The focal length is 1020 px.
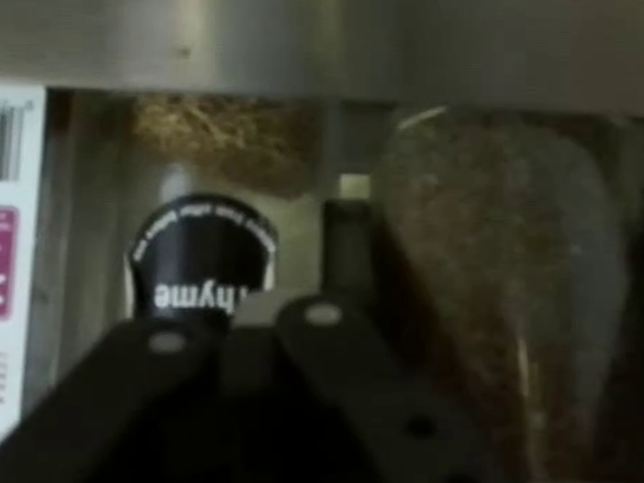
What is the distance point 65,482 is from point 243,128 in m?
0.090

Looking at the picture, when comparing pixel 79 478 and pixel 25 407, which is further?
pixel 25 407

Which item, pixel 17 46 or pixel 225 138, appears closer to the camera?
pixel 17 46

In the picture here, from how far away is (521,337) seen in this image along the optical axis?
0.142 meters

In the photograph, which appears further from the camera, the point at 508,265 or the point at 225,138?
the point at 225,138

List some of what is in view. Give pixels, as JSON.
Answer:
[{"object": "glass jar", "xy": [505, 207]}]

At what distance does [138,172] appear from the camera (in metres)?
0.178

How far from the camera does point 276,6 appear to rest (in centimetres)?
14.1

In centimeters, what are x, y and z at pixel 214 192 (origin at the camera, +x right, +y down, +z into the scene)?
(-1.8, -0.8, 17.2)

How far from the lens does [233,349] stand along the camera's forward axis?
127mm

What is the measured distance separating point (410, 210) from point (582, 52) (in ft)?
0.111

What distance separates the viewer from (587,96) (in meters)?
0.144

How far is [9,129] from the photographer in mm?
170

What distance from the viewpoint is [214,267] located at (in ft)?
0.557

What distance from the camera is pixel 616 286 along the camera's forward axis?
0.146m

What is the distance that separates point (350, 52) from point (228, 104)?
0.038m

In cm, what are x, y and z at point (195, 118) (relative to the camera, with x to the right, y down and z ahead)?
(-2.2, -2.1, 17.4)

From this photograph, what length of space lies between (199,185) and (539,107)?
6.1 cm
